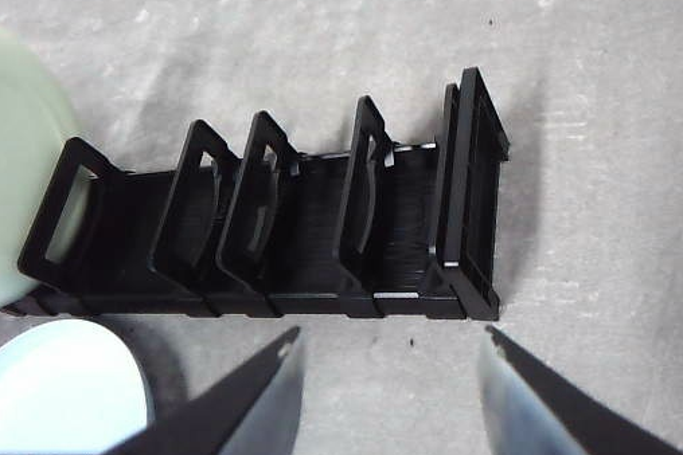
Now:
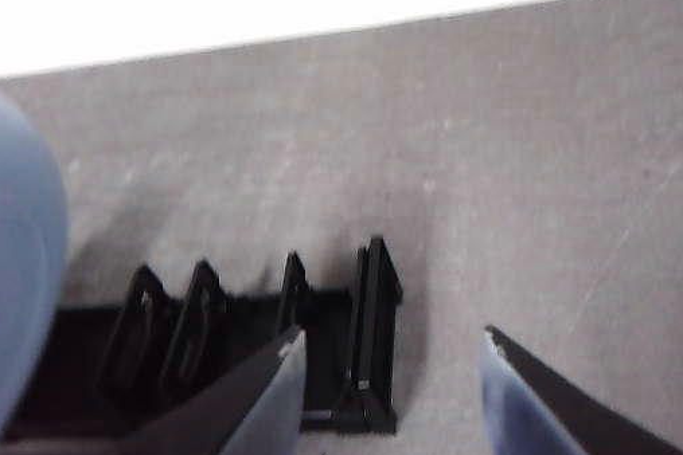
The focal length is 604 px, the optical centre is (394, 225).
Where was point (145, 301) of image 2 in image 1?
[210, 163]
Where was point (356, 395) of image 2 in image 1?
[445, 276]
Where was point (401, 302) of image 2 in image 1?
[506, 157]
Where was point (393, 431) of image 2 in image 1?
[495, 316]
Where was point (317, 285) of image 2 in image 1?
[404, 140]
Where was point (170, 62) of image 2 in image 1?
out of view
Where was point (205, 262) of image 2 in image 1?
[265, 116]
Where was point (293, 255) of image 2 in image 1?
[365, 101]
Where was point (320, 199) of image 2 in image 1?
[407, 32]
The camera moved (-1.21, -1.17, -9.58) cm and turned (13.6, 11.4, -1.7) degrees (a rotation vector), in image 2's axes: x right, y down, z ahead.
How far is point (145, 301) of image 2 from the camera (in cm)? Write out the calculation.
In image 1: (210, 163)
Lens distortion: small
Corrected for the turn = (210, 163) rotated by (-13.6, -11.4, 1.7) degrees = (67, 301)
Shift in x = 67 - 145 = -78 px
Pixels from centre = 67 - 394 = -327 px
Depth = (focal length * move right - pixels from centre * move ahead) / shift = (604 * (-1.21) - (-327) * (-9.58)) / (-78) = (-730.84 - 3132.66) / (-78) = -3863.5 / (-78) = 49.5 cm
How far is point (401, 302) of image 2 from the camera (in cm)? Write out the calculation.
In image 1: (506, 157)
Lens distortion: small
Corrected for the turn = (506, 157) rotated by (-13.6, -11.4, 1.7) degrees = (384, 303)
Shift in x = 384 - 401 = -17 px
Pixels from centre = 384 - 394 = -10 px
Depth = (focal length * move right - pixels from centre * move ahead) / shift = (604 * (-1.21) - (-10) * (-9.58)) / (-17) = (-730.84 - 95.8) / (-17) = -826.64 / (-17) = 48.6 cm
